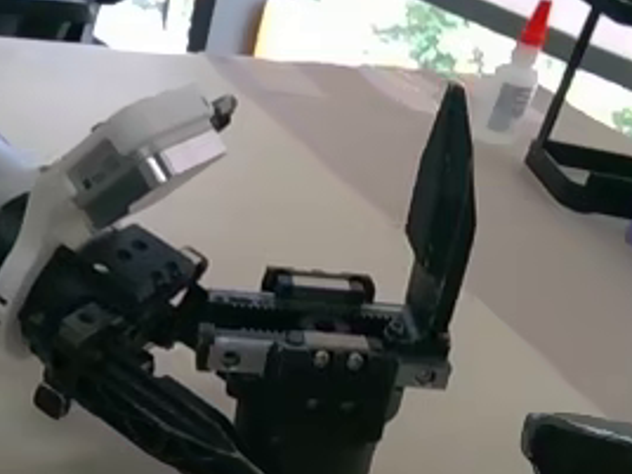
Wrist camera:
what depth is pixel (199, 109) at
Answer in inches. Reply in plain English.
I'd estimate 11.9 inches.
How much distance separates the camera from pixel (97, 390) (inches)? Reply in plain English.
Around 11.6 inches.
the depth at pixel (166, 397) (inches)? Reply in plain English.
11.6 inches, roughly.
